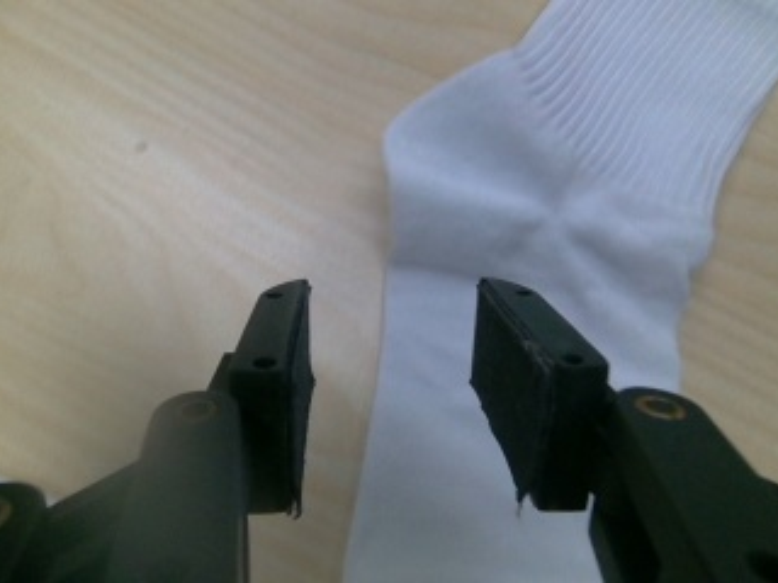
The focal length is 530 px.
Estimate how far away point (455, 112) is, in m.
0.162
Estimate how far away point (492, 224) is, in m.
0.155
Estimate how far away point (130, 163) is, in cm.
15.9
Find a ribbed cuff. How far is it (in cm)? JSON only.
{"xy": [652, 74], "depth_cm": 16.4}
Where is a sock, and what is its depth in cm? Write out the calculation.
Pixel: (560, 156)
Endpoints: (394, 214), (676, 326)
Size in pixels = √((676 − 394)² + (326 − 214)²) = 303 px
True size ≈ 8.6 cm
Depth = focal length × true size / size in pixels = 530 × 8.6 / 303 = 15.0 cm
